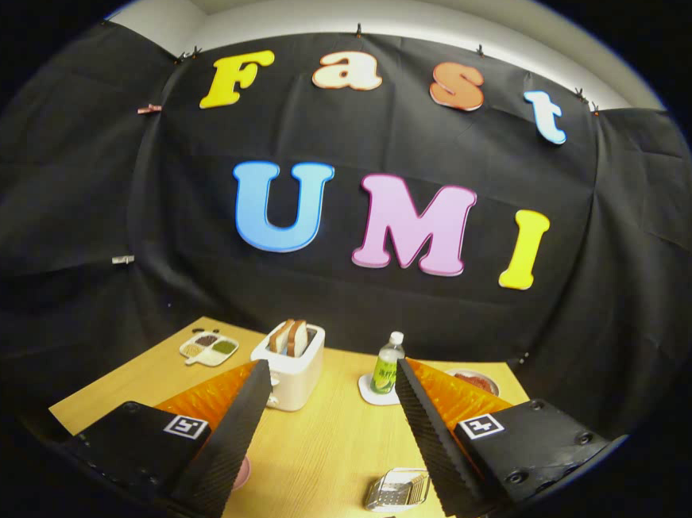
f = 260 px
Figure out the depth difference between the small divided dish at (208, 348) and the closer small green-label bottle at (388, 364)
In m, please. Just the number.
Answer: 0.132
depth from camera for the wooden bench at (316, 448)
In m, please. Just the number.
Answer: 0.376
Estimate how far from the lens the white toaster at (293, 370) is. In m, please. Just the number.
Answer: 0.457
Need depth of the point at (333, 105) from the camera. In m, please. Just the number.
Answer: 0.711
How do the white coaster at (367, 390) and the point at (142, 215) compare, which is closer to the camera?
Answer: white coaster at (367, 390)
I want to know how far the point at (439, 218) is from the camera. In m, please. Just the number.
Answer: 0.755
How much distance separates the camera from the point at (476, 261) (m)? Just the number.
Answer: 0.778
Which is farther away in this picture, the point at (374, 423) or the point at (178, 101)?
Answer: point at (178, 101)
